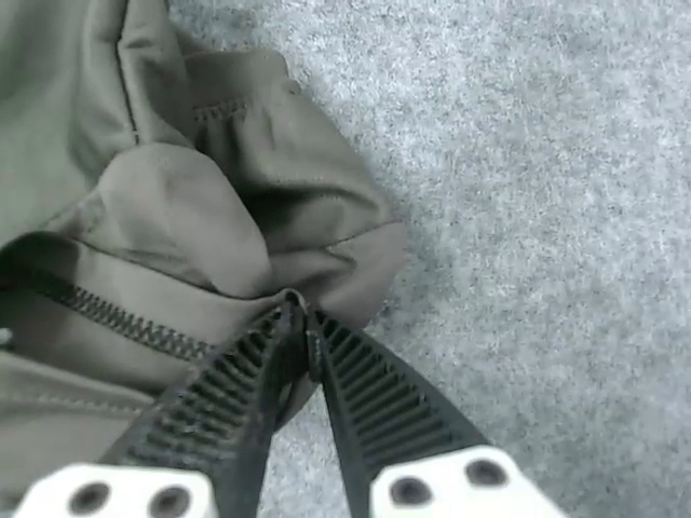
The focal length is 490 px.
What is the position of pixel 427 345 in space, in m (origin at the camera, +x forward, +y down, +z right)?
(0.160, 0.031, 0.028)

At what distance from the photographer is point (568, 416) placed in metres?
0.163

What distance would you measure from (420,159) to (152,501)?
13.0 centimetres

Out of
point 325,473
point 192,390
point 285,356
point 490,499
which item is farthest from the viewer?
point 325,473

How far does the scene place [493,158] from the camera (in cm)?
17.0

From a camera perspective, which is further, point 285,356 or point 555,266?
point 555,266

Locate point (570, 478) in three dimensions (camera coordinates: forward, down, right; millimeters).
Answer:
(162, 74, 76)

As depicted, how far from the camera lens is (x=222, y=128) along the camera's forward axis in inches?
6.07

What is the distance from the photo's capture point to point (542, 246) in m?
0.167

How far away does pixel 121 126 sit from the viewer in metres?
0.141

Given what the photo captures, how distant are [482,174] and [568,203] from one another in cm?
3.2

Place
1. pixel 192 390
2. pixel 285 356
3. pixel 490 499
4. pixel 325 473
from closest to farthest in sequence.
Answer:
pixel 490 499 → pixel 192 390 → pixel 285 356 → pixel 325 473

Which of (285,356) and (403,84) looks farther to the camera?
(403,84)

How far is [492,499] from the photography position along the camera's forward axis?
72 millimetres

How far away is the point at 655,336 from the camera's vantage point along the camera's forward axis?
168mm

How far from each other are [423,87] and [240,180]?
72 mm

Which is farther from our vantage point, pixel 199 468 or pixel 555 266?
pixel 555 266

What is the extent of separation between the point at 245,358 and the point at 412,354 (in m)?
0.069

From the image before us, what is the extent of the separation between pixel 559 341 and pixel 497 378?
25 mm

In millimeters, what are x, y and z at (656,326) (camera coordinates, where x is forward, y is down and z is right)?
(168, 25, 108)

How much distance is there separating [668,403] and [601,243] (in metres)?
0.058

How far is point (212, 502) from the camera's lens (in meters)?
0.072

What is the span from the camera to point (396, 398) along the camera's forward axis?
9.8 cm
